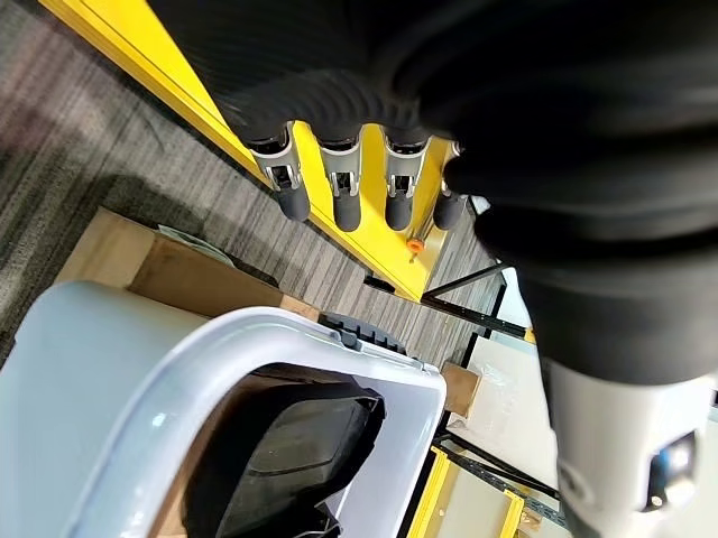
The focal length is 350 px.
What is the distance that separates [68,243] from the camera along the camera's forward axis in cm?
45.1

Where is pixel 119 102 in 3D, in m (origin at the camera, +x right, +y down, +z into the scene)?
(-0.321, -0.243, 0.458)

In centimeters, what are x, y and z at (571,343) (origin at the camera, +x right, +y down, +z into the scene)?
(3.7, 1.0, 6.4)

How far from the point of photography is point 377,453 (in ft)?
1.488

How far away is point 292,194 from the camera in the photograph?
15.5cm

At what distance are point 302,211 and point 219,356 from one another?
0.076m

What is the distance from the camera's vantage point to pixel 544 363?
7.4 cm

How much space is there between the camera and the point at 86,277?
1.361 feet

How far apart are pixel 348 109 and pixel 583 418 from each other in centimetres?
8.3

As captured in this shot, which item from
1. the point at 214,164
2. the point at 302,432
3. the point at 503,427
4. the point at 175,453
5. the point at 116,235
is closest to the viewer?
the point at 175,453

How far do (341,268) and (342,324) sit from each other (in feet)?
2.045

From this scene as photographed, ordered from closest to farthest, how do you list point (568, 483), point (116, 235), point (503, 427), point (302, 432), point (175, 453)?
point (568, 483) → point (175, 453) → point (302, 432) → point (116, 235) → point (503, 427)

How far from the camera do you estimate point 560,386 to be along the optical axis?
72 millimetres

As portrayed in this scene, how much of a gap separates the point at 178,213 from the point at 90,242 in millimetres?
135

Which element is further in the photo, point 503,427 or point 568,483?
point 503,427

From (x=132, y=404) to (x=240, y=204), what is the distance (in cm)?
54.9

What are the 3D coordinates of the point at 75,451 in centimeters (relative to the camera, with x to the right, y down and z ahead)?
(-15.6, 8.7, 18.9)

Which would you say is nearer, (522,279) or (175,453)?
(522,279)

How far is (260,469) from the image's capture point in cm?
28.4

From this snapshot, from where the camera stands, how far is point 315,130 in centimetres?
9.8

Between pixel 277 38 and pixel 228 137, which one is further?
pixel 228 137

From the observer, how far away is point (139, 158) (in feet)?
1.608

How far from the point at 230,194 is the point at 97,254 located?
0.797 feet
